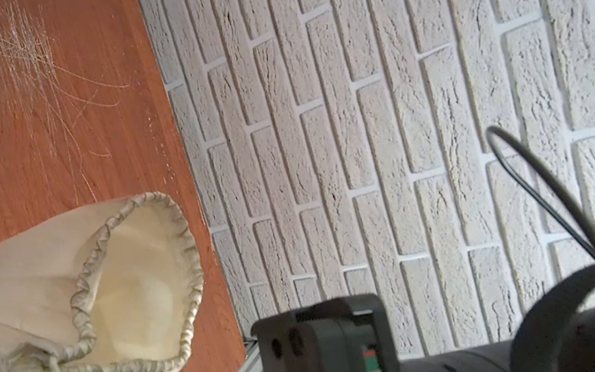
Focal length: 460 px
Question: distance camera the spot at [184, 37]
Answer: roughly 32.0 inches

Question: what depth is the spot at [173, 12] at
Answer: roughly 32.0 inches

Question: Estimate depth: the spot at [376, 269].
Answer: roughly 30.5 inches

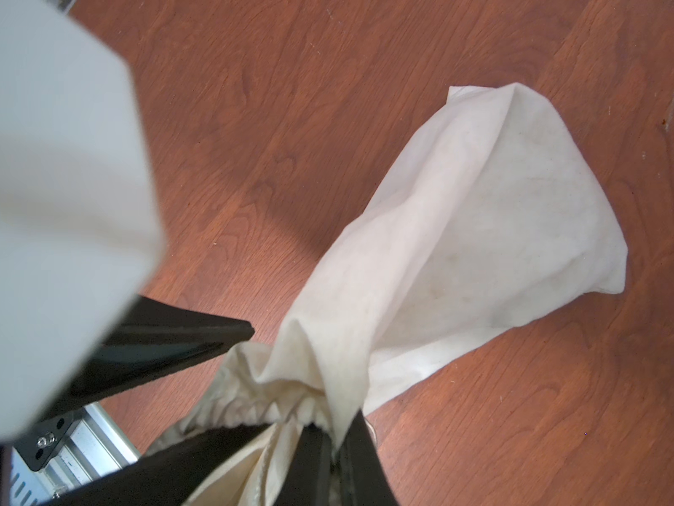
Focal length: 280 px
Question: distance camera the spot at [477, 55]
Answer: roughly 10.5 inches

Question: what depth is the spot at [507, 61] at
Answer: roughly 10.3 inches

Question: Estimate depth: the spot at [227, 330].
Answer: roughly 4.8 inches

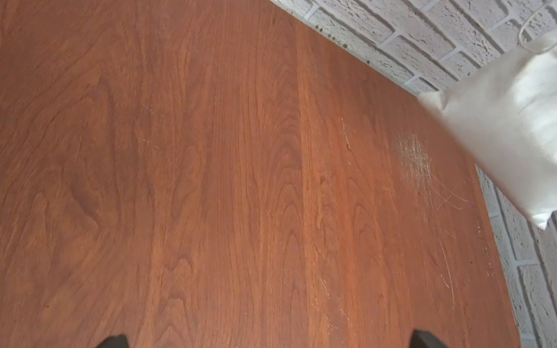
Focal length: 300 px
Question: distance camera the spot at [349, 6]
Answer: roughly 21.6 inches

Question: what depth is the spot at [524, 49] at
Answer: roughly 11.7 inches

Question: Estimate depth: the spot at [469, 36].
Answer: roughly 23.9 inches

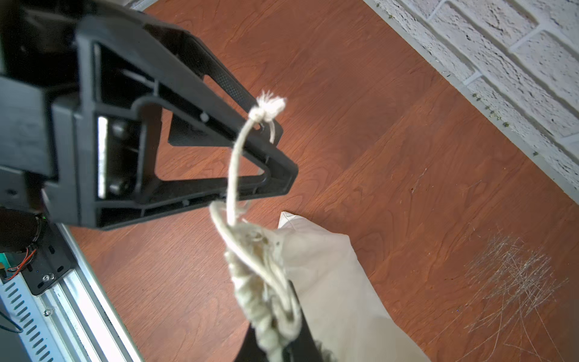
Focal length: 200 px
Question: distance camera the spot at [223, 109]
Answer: roughly 2.8 inches

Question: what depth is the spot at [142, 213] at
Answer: roughly 3.1 inches

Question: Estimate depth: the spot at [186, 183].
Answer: roughly 3.4 inches

